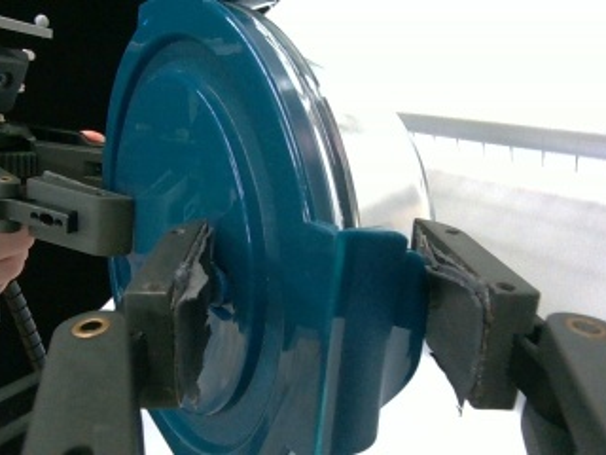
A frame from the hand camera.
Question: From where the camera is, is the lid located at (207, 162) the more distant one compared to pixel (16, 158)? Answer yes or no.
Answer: No

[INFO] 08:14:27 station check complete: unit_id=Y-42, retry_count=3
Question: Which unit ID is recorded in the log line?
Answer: The recorded unit ID is Y-42.

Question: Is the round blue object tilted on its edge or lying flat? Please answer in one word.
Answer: Tilted

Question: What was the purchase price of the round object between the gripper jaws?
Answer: The price of the object cannot be determined from the photo.

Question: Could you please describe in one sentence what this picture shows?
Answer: The picture shows dark gripper jaws around the edge of a round, glossy blue lid-like object with a shiny, clear or silvery body behind it, against a bright background on the right and a dark area on the left.

